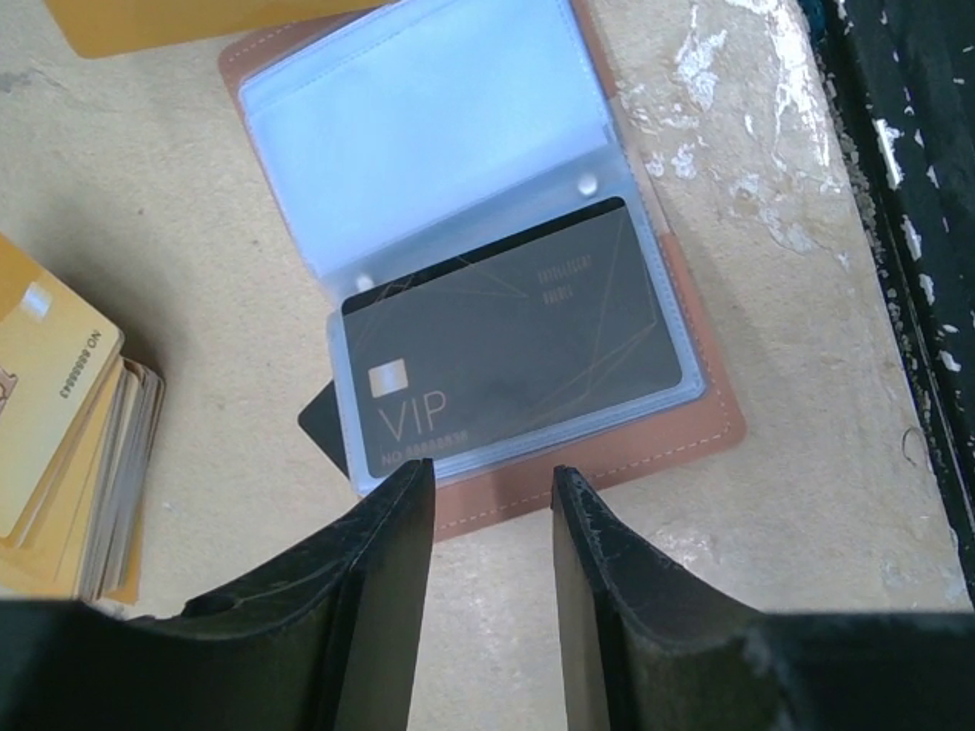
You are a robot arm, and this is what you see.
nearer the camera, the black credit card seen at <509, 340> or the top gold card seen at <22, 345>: black credit card
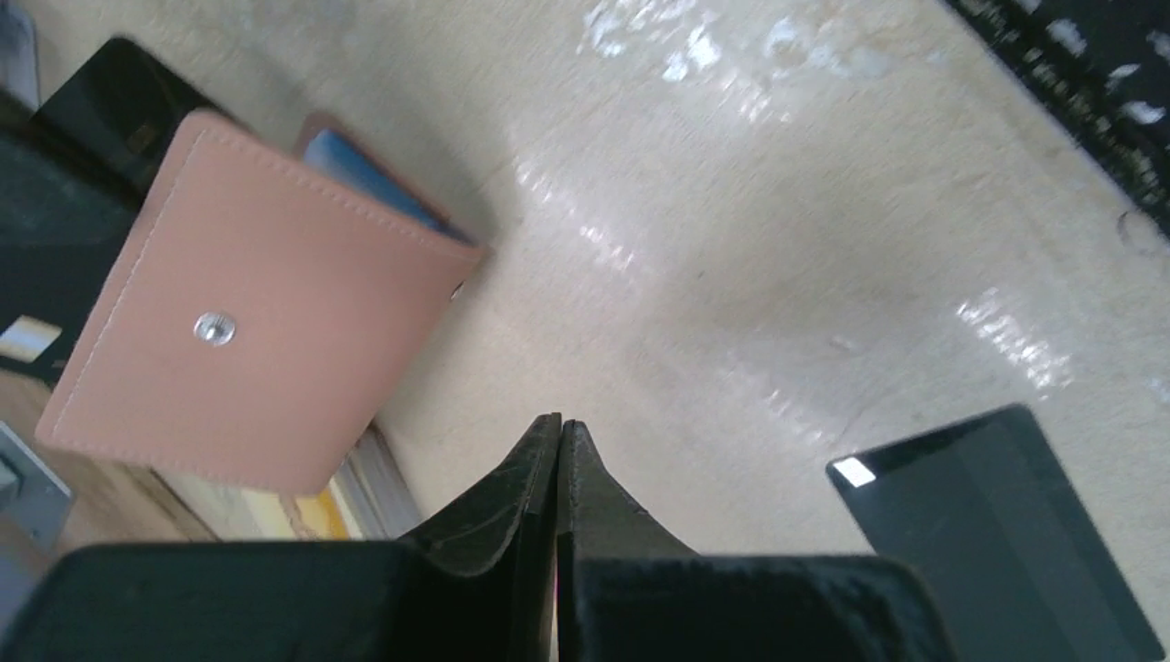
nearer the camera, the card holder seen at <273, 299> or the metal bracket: card holder
